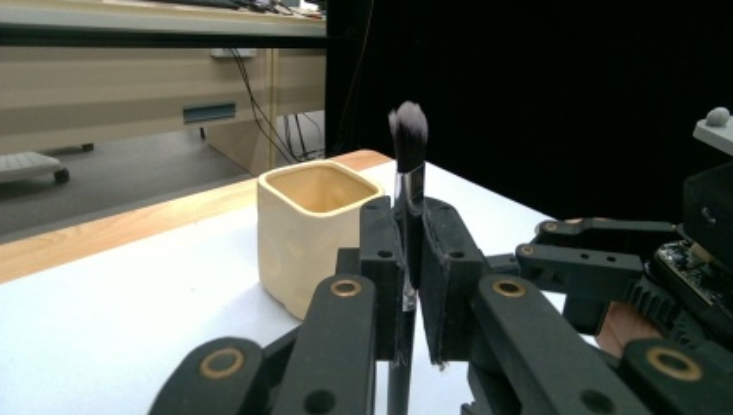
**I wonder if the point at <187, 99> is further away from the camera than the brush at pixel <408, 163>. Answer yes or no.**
Yes.

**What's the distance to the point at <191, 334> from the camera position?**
29.0 centimetres.

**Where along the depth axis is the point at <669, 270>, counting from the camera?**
14.8 centimetres.

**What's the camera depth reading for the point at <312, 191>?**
34.5 centimetres.

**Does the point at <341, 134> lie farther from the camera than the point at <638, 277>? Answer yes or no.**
Yes.

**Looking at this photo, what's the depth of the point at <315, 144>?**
207.1 centimetres.

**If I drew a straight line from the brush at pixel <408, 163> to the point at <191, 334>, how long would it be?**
27.2 centimetres.

